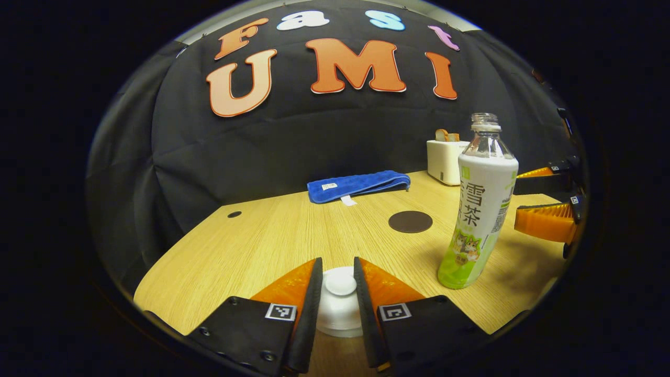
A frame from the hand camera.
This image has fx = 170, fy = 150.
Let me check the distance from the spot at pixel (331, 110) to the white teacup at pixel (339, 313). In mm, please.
roughly 603 mm
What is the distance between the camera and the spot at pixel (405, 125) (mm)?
I'd estimate 556 mm.
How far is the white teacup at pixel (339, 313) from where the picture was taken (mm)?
The camera is 87 mm from the white teacup at pixel (339, 313).
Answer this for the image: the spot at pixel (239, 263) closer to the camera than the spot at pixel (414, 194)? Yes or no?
yes
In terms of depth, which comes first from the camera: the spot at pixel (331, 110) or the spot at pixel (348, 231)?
Closer: the spot at pixel (348, 231)
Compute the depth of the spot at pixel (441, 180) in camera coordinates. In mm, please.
Estimated at 511 mm.
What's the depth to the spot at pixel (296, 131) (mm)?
About 546 mm.
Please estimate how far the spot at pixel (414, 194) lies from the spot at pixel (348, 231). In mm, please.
Around 268 mm.
